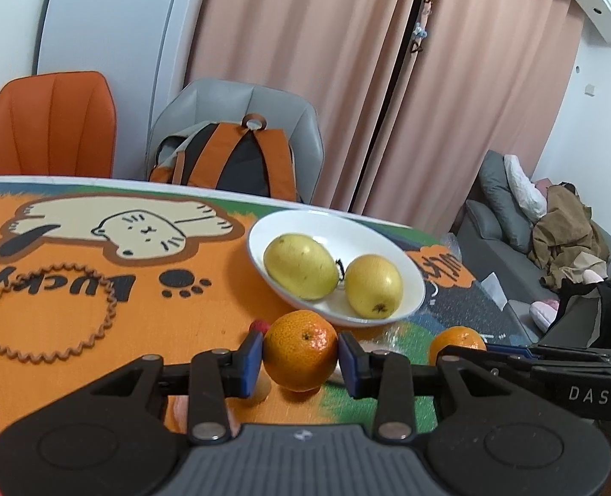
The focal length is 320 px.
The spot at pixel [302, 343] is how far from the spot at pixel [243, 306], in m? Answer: About 0.18 m.
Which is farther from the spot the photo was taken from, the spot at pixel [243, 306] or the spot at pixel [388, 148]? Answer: The spot at pixel [388, 148] is the more distant one.
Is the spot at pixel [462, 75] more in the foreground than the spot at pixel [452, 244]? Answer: yes
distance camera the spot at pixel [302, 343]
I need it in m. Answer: Maybe 0.13 m.
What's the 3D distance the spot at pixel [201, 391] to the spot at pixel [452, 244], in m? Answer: Around 2.19 m.
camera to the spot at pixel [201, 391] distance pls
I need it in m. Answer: About 0.07 m from the camera.
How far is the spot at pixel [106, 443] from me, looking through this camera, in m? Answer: It's 0.05 m away.
